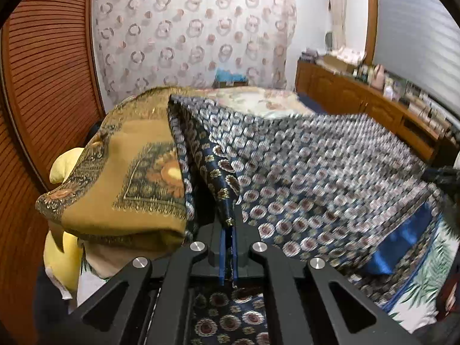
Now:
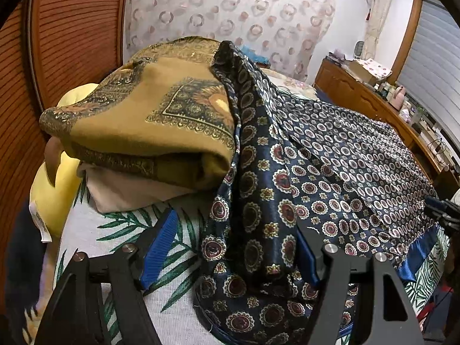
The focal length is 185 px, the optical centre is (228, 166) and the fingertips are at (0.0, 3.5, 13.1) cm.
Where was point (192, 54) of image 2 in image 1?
[153, 110]
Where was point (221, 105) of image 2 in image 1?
[173, 173]
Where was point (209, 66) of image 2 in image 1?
[168, 122]
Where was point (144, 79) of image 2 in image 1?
[111, 154]
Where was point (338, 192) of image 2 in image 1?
[307, 209]
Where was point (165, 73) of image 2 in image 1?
[127, 144]
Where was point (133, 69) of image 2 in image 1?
[102, 142]
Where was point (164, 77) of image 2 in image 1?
[126, 151]
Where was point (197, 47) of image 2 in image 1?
[158, 99]
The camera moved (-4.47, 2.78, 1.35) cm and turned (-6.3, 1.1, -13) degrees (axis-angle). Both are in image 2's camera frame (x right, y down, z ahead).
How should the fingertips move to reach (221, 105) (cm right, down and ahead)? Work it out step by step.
In image 1: (173, 173)
Lens distortion: small
Corrected for the turn = (173, 173) rotated by (6.3, -1.1, 13) degrees = (171, 140)
Shift in x = 171 - 221 = -50 px
Pixels from centre = 171 - 228 = -57 px
Depth = (focal length * move right - pixels from centre * move ahead) / shift = (185 * (-4.47) - (-57) * 1.35) / (-50) = (-826.95 - (-76.95)) / (-50) = -750 / (-50) = 15.0 cm
Right of the camera ~ -0.6 cm
Down from the camera ~ -5.1 cm
From the fingertips = (right, down, depth) - fingertips = (-0.6, -5.1, 15.0) - (0.0, 3.5, 13.1) = (-0.6, -8.6, 1.9) cm
Between the fingers? no
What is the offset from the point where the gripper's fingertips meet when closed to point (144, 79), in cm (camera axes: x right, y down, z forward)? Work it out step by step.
In image 1: (111, 154)
Lens distortion: too large to triangulate
Estimated depth ~ 17.3 cm
Right of the camera ~ -9.2 cm
Down from the camera ~ -9.6 cm
From the fingertips = (right, down, depth) - fingertips = (-9.2, -9.6, 17.3) - (0.0, 3.5, 13.1) = (-9.2, -13.1, 4.2) cm
Between the fingers? no
